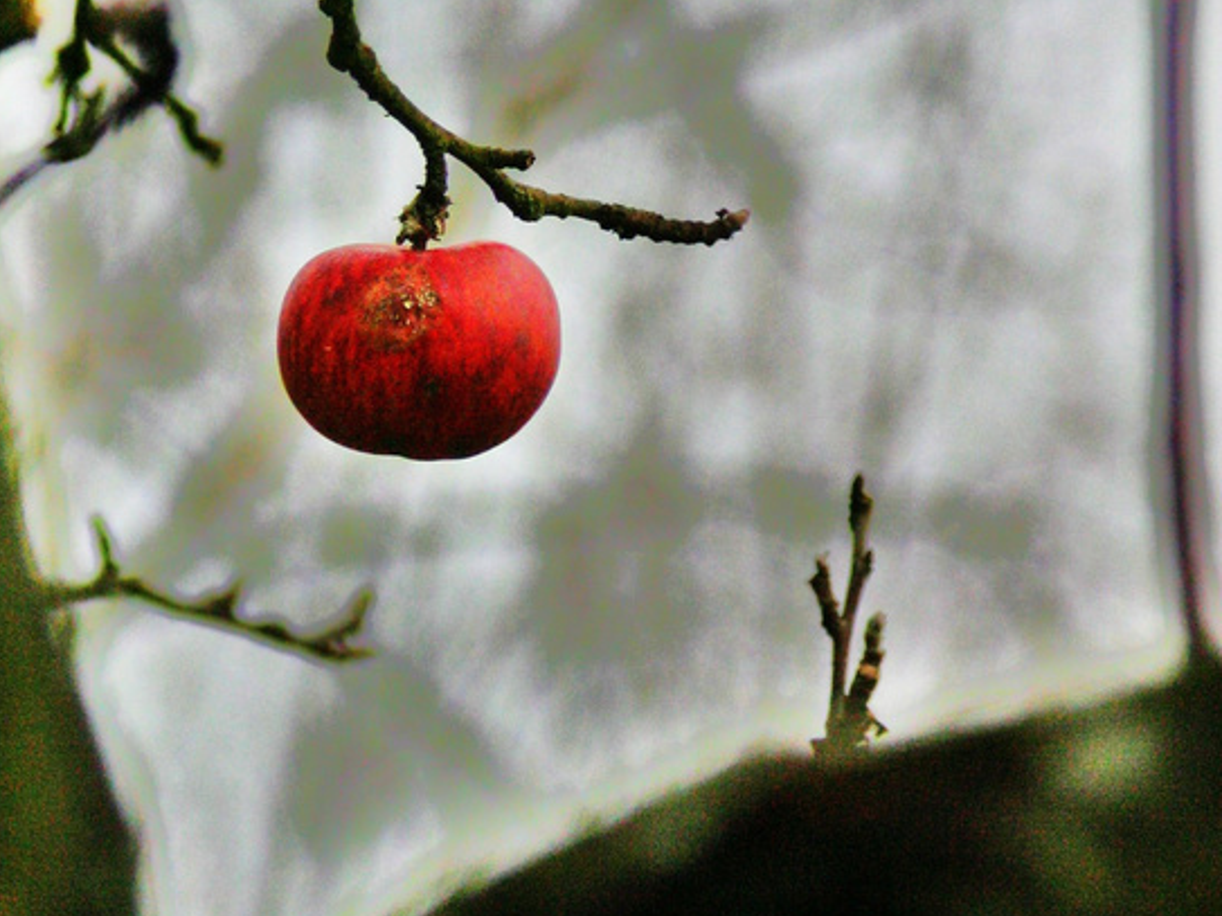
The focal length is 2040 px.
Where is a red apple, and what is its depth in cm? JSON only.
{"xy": [419, 347], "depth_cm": 50.3}
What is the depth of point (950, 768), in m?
0.362
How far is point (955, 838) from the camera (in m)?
0.354
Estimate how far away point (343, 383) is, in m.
0.515
